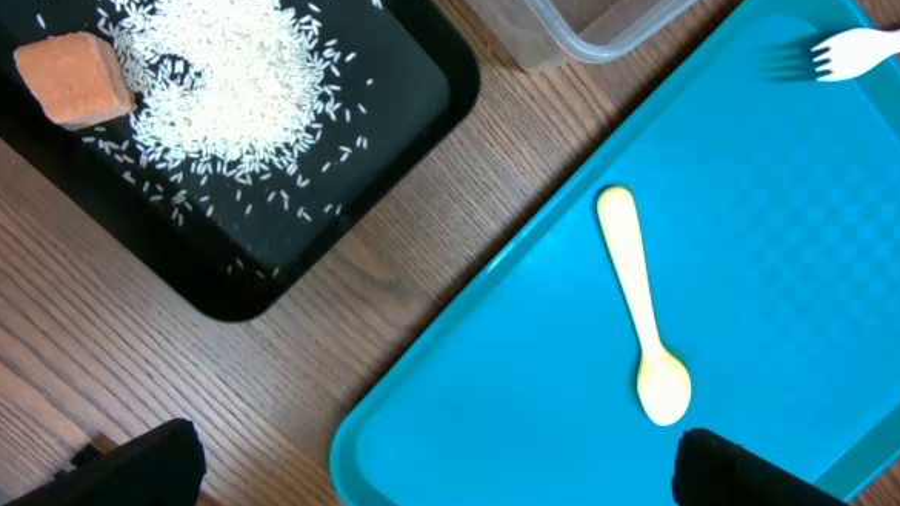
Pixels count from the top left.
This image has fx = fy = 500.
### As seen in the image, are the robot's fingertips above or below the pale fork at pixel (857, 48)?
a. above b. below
b

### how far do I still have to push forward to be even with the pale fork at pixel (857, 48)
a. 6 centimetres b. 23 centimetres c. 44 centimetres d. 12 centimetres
b

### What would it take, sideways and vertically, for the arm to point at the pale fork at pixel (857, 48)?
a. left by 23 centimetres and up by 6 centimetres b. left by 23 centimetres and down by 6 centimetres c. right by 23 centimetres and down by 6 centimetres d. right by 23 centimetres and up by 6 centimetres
d

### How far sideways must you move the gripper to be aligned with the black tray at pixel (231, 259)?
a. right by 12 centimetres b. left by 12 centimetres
b

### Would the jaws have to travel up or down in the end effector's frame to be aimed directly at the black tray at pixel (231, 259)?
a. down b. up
a

